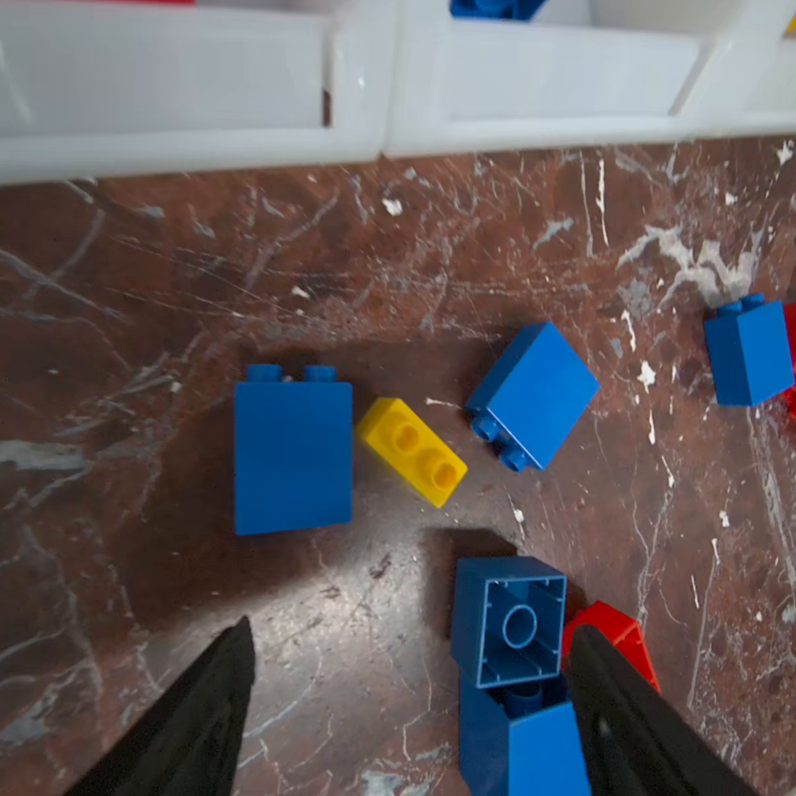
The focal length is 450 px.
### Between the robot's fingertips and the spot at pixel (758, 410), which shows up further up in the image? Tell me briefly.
In the image, the spot at pixel (758, 410) appears further up.

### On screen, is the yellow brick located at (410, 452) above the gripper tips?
Yes.

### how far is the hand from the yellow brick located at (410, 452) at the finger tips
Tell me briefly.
Around 1.9 inches to the yellow brick located at (410, 452).

